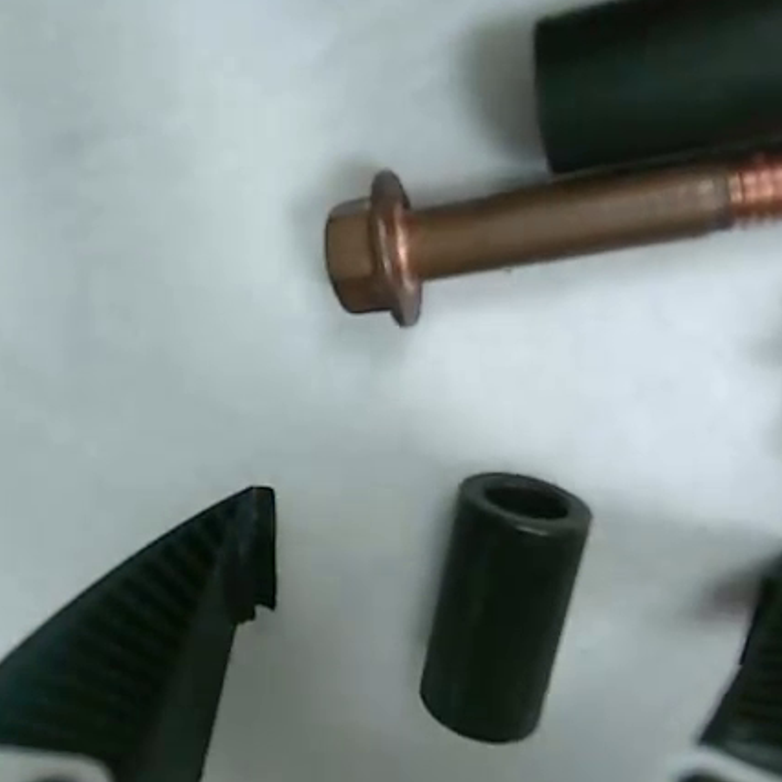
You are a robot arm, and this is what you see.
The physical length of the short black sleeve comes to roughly 0.038 metres.
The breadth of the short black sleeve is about 0.018 metres.
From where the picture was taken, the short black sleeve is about 0.111 metres away.
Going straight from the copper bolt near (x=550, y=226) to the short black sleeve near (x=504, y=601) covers 0.050 metres.
